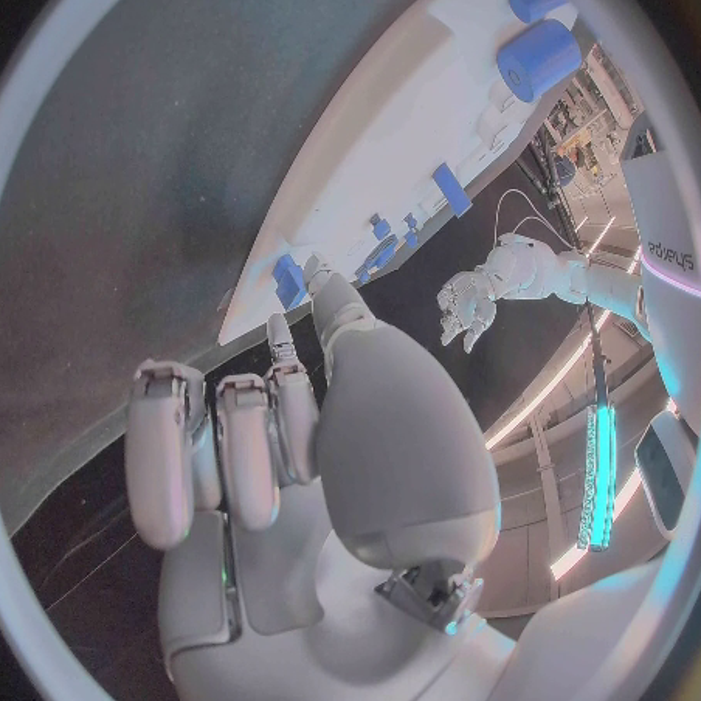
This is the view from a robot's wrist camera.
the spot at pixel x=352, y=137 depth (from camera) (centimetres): 6.6
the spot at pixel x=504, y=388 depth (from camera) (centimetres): 113.5
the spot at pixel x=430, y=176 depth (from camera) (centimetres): 14.7
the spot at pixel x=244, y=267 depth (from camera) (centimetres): 11.5
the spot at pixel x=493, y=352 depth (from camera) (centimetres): 110.4
